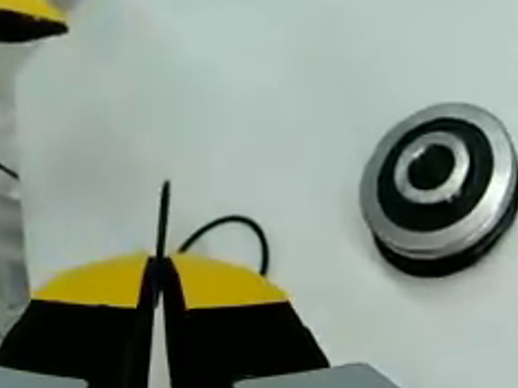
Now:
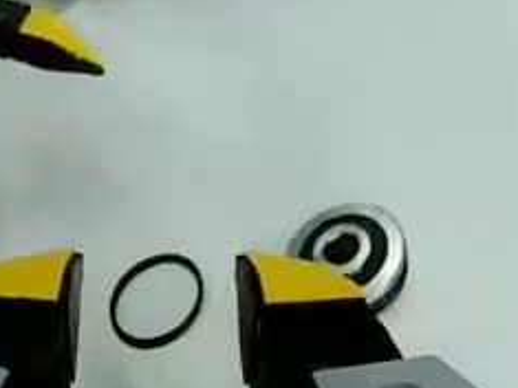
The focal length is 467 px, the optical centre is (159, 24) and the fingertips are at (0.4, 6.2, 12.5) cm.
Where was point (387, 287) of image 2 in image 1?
[499, 211]
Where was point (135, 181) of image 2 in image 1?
[186, 143]
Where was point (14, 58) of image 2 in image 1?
out of view
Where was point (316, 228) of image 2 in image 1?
[395, 144]
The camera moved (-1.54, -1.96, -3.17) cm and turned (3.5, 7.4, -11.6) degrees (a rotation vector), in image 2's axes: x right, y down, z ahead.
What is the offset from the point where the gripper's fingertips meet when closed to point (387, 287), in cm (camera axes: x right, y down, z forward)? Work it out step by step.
Match in image 1: (499, 211)
Lens distortion: too large to triangulate
Depth ≈ 11.4 cm
Right of the camera ≈ 7.0 cm
Down from the camera ≈ 8.1 cm
From the fingertips = (right, down, depth) - fingertips = (7.0, 8.1, 11.4) - (0.4, 6.2, 12.5) = (6.6, 1.9, -1.1) cm
Between the fingers? no
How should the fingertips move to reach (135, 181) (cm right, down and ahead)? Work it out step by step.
Match in image 1: (186, 143)
Lens distortion: small
Without the rotation = (186, 143) rotated by (-3.5, -7.4, 11.6) degrees = (98, 171)
Disparity in x = 98 - 135 = -37 px
Pixels from centre = 98 - 159 = -61 px
Depth = (focal length * move right - pixels from centre * move ahead) / disparity = (467 * (-1.54) - (-61) * (-3.17)) / (-37) = (-719.18 - 193.37) / (-37) = -912.55 / (-37) = 24.7 cm
Right of the camera ≈ -1.3 cm
Down from the camera ≈ 8.6 cm
From the fingertips = (right, down, depth) - fingertips = (-1.3, 8.6, 24.7) - (0.4, 6.2, 12.5) = (-1.7, 2.4, 12.2) cm
Between the fingers? no
